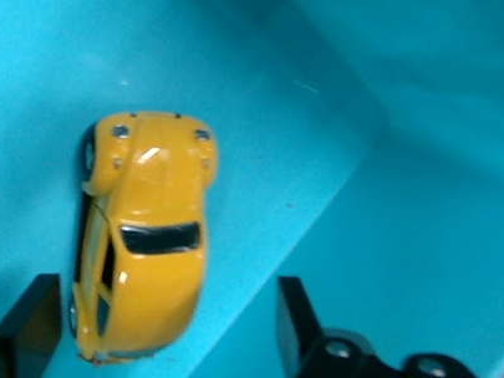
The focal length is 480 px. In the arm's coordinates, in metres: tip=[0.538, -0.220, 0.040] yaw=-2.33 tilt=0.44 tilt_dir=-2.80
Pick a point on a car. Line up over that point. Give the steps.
Car: at (142, 231)
Going straight down, the gripper lands at: (172, 296)
Offset right in the picture ≈ -0.009 m
Offset up in the picture ≈ 0.029 m
Picture right, in the arm's axes = (cos(yaw), sin(yaw)) = (cos(-2.33), sin(-2.33)) = (-0.688, -0.725)
Picture up, in the arm's axes = (-sin(yaw), cos(yaw)) = (0.725, -0.688)
Move = offset right × picture right + offset up × picture up = -0.009 × (-0.688, -0.725) + 0.029 × (0.725, -0.688) = (0.027, -0.013) m
New position = tip + move = (0.538, -0.220) + (0.027, -0.013) = (0.565, -0.233) m
Distance to move = √(0.027² + (-0.013)²) = 0.030 m
Lined up to begin with (within 0.02 m)? 0.030 ≥ 0.02, so no
